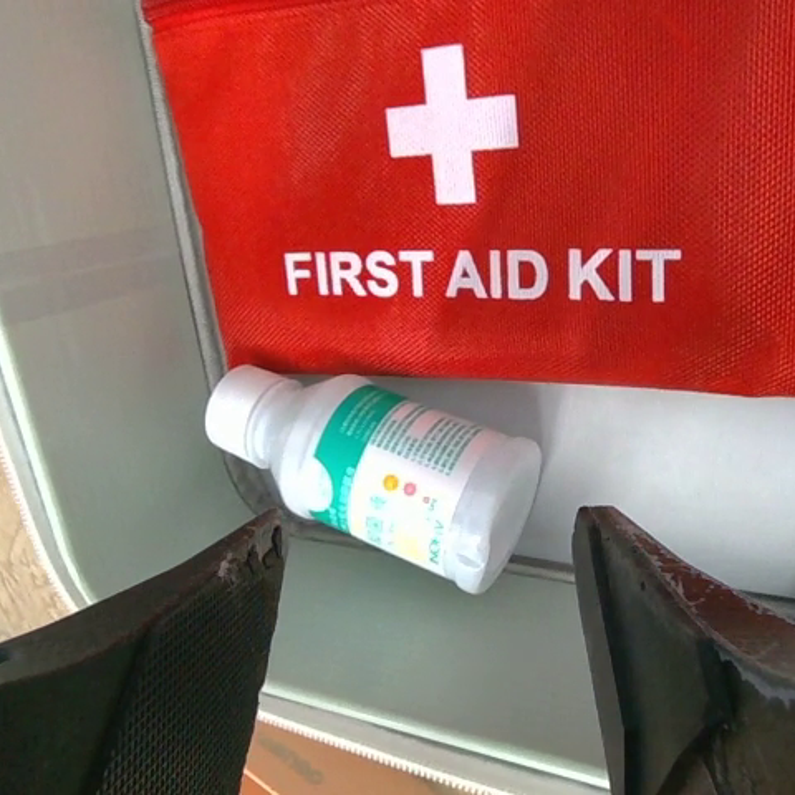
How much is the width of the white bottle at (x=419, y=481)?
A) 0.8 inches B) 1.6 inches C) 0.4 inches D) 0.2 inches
B)

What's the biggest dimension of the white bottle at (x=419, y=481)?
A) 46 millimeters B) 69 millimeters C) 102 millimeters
C)

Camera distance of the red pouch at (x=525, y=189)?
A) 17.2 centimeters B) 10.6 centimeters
A)

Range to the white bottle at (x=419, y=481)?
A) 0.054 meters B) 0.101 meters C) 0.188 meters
C)

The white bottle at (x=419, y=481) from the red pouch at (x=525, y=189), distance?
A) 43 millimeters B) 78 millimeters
B)

